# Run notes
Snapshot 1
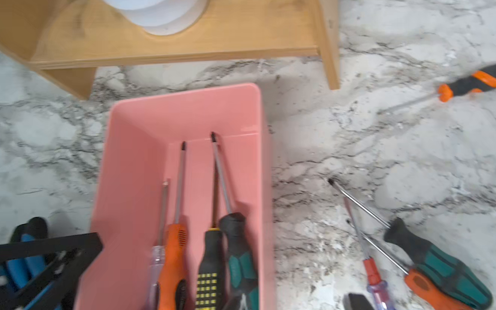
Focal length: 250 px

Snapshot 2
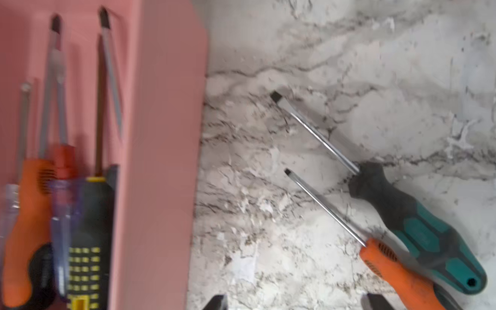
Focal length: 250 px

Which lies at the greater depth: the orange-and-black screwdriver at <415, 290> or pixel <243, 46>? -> Pixel <243, 46>.
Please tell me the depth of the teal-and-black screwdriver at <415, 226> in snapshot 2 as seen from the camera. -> 13.6 cm.
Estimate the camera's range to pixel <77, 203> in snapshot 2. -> 19.0 cm.
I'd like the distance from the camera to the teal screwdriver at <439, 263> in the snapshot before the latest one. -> 19.6 cm.
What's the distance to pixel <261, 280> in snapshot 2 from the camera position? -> 18.4 cm.
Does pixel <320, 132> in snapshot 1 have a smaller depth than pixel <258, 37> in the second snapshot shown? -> No.
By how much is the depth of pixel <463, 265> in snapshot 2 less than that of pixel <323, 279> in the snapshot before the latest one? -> 11.9 cm.
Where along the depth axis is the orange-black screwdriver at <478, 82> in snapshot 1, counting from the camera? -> 24.2 cm.
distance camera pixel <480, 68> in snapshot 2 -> 15.2 cm.
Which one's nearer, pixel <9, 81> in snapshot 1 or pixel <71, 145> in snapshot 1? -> Pixel <71, 145> in snapshot 1.
